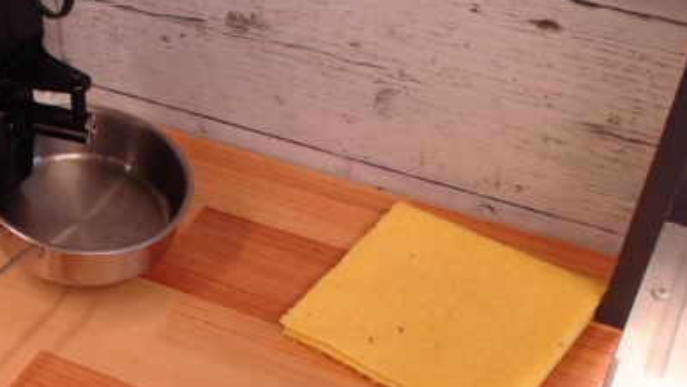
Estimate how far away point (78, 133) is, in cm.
45.9
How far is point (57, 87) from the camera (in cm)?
44.5
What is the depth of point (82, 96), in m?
0.449
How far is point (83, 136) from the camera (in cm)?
45.9
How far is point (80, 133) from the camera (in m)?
0.459
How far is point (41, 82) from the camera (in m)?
0.445
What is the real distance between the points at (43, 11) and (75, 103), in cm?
5.0
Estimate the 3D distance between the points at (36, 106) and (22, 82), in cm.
1.9
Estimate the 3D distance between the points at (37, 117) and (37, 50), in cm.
3.0
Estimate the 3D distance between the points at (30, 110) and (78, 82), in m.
0.031
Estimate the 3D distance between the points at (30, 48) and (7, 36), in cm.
2.0
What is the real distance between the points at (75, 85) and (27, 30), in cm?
4.1
